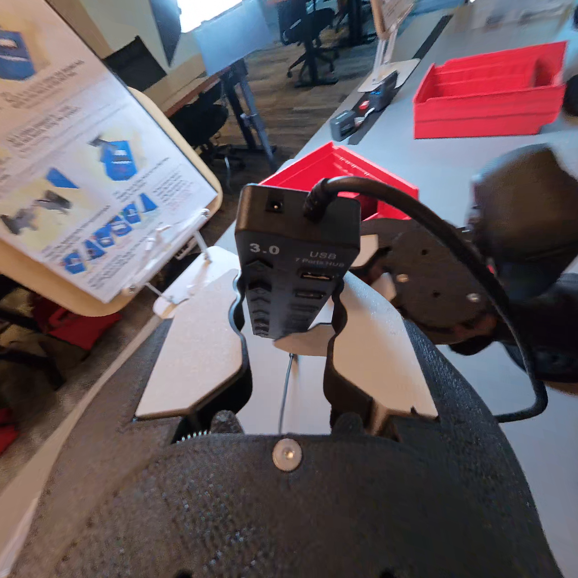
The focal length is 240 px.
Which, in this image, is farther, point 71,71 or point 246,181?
point 246,181

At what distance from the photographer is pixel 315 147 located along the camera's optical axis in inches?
32.69

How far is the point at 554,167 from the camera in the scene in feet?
0.261

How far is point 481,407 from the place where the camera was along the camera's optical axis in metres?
0.063

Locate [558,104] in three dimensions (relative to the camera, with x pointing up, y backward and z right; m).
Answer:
(0.384, -0.506, 0.561)

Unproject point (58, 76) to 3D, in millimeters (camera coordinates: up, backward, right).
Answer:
(301, -343, -327)

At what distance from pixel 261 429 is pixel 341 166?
59.2 cm

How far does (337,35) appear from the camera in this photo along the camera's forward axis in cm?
355.5

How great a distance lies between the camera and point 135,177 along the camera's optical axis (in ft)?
1.340

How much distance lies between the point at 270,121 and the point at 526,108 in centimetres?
273.1

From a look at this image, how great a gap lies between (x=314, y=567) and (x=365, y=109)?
3.642 feet

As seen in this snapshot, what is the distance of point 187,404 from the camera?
63 mm

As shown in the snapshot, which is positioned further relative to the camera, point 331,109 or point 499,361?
point 331,109

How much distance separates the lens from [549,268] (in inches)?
3.61

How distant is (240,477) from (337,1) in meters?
5.028

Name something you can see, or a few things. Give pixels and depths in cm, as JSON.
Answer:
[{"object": "instruction board", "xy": [78, 156], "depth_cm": 36.2}, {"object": "red bin", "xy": [337, 169], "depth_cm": 61.2}, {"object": "black USB hub", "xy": [297, 237], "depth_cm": 8.4}]

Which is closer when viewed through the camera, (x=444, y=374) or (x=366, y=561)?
(x=366, y=561)

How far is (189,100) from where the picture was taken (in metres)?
1.487
